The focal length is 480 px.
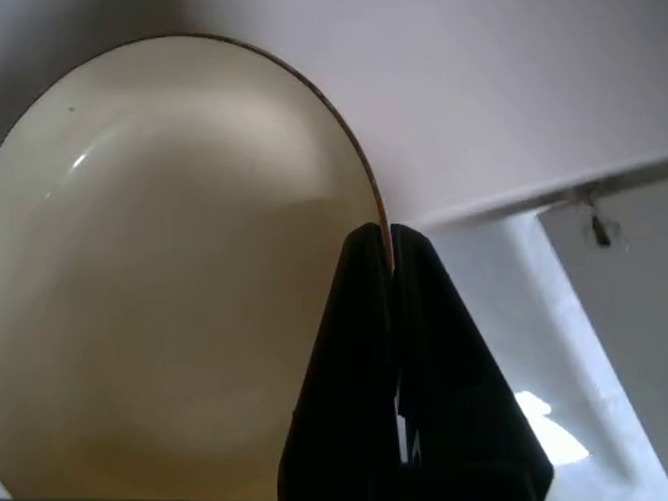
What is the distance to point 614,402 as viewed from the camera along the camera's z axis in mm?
530

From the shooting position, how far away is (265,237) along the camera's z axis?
6.33 inches

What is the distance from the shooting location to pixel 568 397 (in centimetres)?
53.5

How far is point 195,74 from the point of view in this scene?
0.504 ft

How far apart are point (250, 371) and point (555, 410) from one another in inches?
19.46

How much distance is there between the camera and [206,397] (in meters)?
0.16

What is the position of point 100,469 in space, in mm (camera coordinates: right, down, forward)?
(-74, 70, 152)

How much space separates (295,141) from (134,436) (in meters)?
0.11

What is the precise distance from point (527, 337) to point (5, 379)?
0.51 m

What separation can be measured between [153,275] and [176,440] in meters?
0.06

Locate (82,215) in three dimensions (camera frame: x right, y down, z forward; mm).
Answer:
(-88, -12, 168)

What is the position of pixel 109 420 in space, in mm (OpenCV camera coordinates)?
(-75, 57, 161)

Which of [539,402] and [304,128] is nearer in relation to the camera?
[304,128]

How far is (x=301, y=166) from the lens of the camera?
155 mm

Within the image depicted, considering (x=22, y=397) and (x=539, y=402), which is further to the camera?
(x=539, y=402)

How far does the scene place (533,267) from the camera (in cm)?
53.7

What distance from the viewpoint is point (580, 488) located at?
544 millimetres

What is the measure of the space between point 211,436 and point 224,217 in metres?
0.07

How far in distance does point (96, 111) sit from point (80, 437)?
0.353 feet

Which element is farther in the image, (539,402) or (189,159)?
(539,402)

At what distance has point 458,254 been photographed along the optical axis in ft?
1.79
